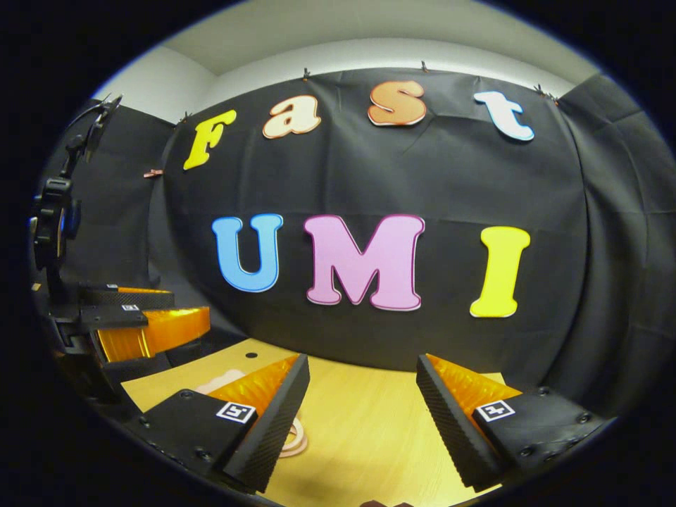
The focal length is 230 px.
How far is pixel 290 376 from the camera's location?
4.23 inches

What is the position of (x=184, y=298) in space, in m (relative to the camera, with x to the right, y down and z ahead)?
(-0.721, 0.230, 0.853)

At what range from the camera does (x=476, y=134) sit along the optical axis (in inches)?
19.98

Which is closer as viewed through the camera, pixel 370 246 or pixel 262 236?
pixel 370 246

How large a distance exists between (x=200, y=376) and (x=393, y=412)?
25.32 inches

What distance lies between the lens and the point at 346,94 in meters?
0.640

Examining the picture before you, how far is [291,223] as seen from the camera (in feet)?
2.358

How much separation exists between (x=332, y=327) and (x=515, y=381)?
765 mm

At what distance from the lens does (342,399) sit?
542mm

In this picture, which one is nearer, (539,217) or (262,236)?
(539,217)

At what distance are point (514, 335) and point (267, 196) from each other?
0.993m

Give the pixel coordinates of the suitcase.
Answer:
[220,382]

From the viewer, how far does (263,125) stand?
2.396ft

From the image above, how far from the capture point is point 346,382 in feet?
2.106

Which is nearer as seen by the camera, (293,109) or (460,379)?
(460,379)

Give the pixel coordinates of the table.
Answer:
(364,437)

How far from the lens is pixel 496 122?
0.474 metres

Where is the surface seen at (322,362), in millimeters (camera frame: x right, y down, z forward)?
(-67, 476, 771)

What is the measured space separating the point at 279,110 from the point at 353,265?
2.478ft
